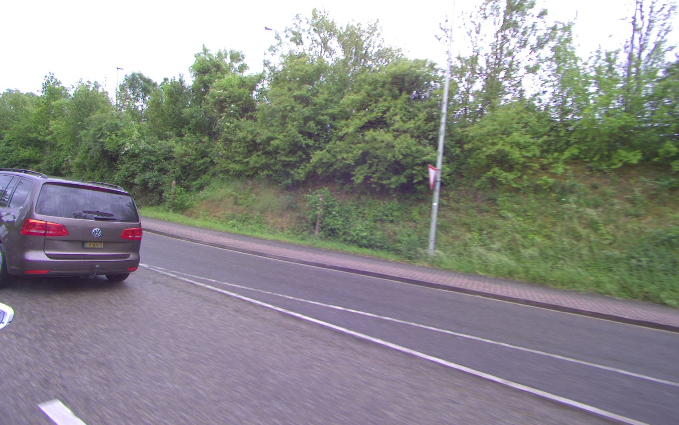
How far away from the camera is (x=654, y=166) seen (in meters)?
11.8

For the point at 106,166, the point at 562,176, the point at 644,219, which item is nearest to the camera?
the point at 644,219

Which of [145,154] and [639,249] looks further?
[145,154]

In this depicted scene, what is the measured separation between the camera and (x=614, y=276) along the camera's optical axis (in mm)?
10129

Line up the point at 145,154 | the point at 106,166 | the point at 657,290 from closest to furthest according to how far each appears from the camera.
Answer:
the point at 657,290 < the point at 145,154 < the point at 106,166

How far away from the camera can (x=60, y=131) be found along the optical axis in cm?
2692

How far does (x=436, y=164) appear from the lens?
13599 mm

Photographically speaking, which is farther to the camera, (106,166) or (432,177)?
(106,166)

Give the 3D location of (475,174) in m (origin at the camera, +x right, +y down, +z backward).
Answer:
(5.30, -1.82, -13.80)

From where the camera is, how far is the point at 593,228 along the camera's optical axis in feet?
37.2

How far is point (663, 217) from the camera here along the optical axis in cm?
1085

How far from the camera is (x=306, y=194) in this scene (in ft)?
54.2

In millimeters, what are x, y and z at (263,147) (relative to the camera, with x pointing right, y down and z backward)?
(-3822, -3561, -17230)

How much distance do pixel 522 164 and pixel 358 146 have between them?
630cm

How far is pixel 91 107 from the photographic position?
25.3 m

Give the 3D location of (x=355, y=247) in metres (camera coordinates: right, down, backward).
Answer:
(0.53, 0.91, -13.20)

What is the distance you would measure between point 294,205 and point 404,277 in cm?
828

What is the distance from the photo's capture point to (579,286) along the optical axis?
32.9ft

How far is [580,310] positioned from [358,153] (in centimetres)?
915

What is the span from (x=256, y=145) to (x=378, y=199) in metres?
8.94

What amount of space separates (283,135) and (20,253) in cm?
1272

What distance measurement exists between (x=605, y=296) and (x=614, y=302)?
0.59 metres

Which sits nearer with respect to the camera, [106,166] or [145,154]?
[145,154]
